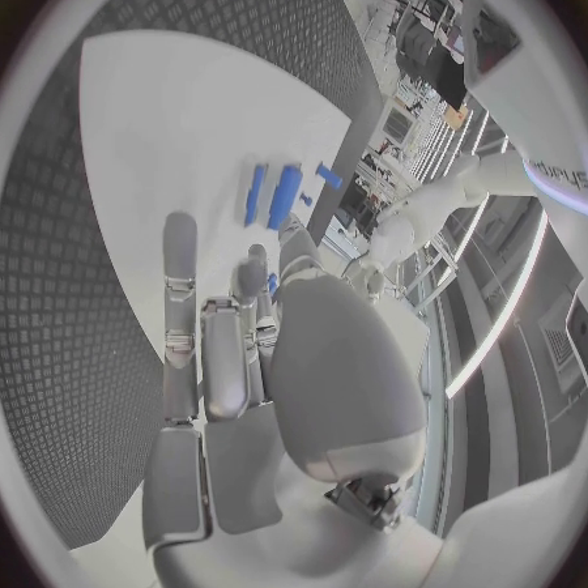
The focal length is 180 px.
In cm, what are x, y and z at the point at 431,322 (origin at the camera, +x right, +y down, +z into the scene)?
(206.9, 33.4, 214.8)

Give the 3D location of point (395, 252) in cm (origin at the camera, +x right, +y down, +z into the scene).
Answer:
(24.4, -8.0, 37.9)

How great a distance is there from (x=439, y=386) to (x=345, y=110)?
8.695 feet

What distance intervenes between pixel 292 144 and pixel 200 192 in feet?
0.379

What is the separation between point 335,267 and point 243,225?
1.238 meters

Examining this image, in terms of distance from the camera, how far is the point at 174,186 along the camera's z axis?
0.282ft

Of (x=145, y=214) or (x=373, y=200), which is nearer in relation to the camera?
(x=145, y=214)

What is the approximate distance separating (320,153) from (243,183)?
0.168 metres

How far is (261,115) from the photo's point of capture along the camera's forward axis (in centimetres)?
11.1

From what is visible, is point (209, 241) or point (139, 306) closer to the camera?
point (139, 306)

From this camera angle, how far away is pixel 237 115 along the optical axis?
94mm

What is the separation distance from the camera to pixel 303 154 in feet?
0.663

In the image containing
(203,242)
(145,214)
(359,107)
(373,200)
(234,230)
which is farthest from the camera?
(373,200)

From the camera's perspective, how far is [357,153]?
47.7 cm

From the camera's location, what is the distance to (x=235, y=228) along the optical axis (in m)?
0.171

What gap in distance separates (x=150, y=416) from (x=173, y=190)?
26.3cm

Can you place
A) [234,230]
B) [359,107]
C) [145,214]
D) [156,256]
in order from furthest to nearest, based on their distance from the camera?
1. [359,107]
2. [234,230]
3. [156,256]
4. [145,214]

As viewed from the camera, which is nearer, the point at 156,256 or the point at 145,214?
the point at 145,214

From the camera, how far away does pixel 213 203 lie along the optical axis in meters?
0.125

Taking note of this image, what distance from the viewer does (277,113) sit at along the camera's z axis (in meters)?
0.123

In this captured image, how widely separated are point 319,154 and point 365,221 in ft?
6.112

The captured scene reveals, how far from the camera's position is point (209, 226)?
13.6 centimetres

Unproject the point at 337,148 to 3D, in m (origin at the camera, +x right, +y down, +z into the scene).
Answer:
(0.086, -0.230, 0.295)
